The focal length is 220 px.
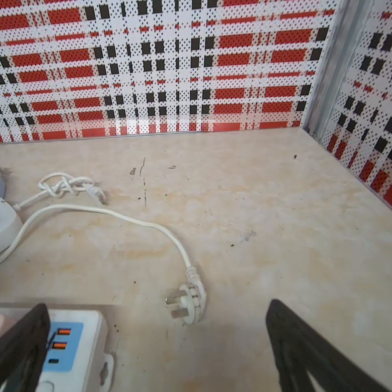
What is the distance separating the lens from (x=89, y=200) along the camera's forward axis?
0.341m

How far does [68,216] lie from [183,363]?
245 mm

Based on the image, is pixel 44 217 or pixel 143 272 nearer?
pixel 143 272

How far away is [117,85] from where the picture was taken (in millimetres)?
511

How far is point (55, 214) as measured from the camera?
314 millimetres

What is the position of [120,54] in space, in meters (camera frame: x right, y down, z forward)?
(-0.174, -0.303, 0.471)

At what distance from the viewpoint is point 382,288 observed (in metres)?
0.266

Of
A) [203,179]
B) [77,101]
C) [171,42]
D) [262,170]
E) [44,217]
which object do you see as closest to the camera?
[44,217]

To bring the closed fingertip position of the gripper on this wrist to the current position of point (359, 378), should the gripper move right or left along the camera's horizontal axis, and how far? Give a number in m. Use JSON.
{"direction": "right", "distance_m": 0.061}

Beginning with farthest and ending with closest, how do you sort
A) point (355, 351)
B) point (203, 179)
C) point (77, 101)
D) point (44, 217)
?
point (77, 101) → point (203, 179) → point (44, 217) → point (355, 351)

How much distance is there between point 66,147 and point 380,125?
625 mm

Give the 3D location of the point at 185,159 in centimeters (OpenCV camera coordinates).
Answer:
(-2.5, -6.8, 44.3)

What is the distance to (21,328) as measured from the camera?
68 millimetres

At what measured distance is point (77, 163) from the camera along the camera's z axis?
0.426 m

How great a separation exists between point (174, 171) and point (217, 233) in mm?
154

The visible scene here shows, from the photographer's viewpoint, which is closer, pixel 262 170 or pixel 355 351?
pixel 355 351

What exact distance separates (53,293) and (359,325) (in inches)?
12.11

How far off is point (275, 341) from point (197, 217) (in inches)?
9.30

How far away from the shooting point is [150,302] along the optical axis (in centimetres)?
23.0

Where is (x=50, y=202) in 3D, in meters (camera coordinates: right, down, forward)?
(-0.247, 0.010, 0.334)

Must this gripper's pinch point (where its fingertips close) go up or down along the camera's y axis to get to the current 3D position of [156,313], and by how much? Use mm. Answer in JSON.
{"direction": "down", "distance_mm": 63}

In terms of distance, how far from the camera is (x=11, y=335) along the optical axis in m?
0.064

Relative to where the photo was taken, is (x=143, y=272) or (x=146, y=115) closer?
(x=143, y=272)

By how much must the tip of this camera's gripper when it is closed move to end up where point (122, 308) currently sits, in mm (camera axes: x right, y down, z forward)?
(-58, 62, 128)

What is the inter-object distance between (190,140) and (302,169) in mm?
226

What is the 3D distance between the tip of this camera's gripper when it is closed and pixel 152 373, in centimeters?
13.2

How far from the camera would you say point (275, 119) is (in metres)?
0.592
